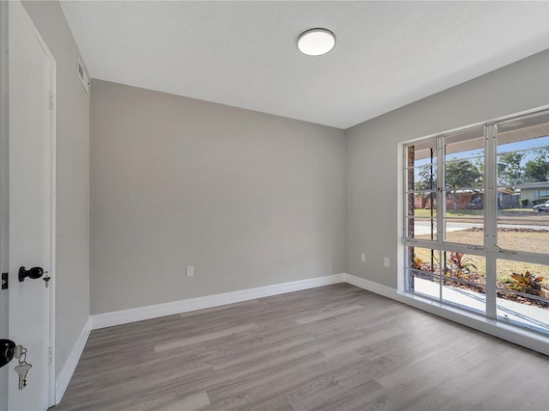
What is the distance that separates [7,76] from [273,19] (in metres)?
1.59

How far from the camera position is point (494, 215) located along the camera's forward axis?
251cm

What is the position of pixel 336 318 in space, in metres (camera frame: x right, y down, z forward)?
(0.74, 1.33, 2.84)

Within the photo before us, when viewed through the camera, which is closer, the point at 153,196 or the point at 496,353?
the point at 496,353

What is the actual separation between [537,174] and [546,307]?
49.4 inches

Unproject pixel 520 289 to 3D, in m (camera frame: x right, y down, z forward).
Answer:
(2.48, 0.85, 2.35)

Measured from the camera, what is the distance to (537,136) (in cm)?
224

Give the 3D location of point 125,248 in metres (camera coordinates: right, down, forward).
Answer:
(-1.65, 0.48, 2.82)

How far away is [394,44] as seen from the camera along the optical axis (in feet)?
6.77

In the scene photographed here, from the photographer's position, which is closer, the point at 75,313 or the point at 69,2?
the point at 69,2

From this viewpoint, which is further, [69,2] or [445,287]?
[445,287]

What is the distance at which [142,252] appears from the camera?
2894 mm

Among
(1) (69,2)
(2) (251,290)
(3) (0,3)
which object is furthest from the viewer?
(2) (251,290)

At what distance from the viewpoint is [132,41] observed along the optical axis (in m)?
2.13

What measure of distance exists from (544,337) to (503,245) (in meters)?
0.86

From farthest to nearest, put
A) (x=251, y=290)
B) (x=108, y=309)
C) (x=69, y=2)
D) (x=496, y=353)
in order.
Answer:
1. (x=251, y=290)
2. (x=108, y=309)
3. (x=496, y=353)
4. (x=69, y=2)

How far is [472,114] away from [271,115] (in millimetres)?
2496

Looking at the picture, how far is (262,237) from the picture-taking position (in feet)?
11.8

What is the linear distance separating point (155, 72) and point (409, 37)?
7.92 feet

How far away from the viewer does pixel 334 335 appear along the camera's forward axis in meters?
2.49

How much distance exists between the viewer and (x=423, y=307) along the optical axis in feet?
9.88

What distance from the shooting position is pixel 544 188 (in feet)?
7.11

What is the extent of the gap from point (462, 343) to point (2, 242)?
3.40 meters
